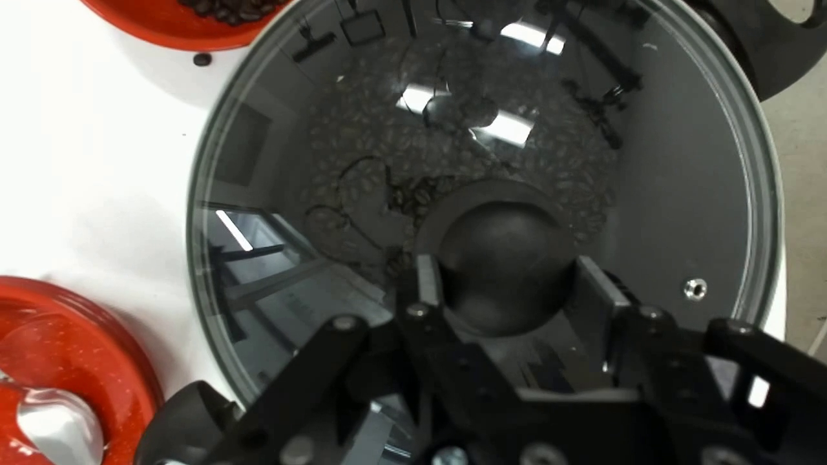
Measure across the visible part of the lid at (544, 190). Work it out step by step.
Actual size ≈ 24.7 cm
Opposite edges: (190, 204), (776, 182)
Size in pixels = √((776 - 190)² + (204 - 182)²) = 586 px
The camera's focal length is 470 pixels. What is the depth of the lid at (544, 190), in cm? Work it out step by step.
Depth = focal length · actual size / size in pixels = 470 · 24.7 / 586 = 19.8 cm
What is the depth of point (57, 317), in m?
0.29
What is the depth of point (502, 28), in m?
0.20
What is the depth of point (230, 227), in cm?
20.2
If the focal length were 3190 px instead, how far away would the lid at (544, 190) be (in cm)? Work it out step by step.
Depth = focal length · actual size / size in pixels = 3190 · 24.7 / 586 = 134.5 cm
